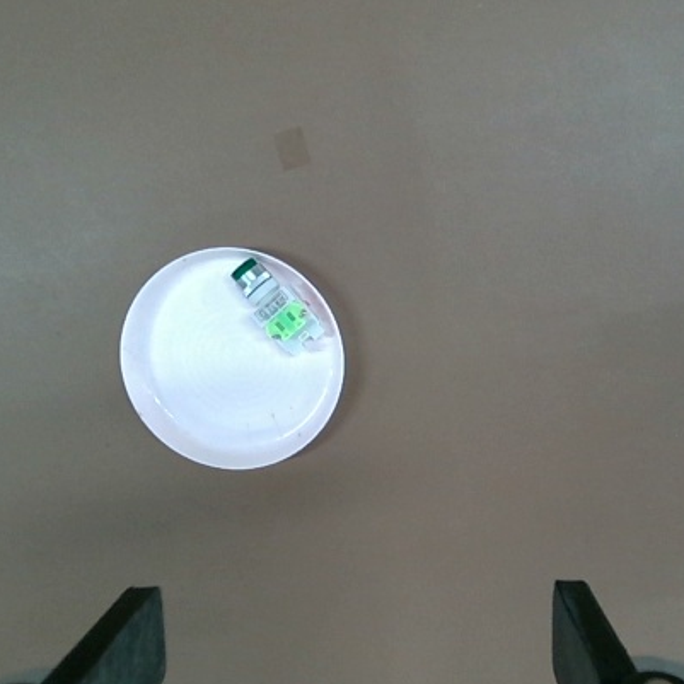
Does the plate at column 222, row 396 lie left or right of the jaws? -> Left
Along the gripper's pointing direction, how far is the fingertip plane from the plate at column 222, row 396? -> 39.6 cm
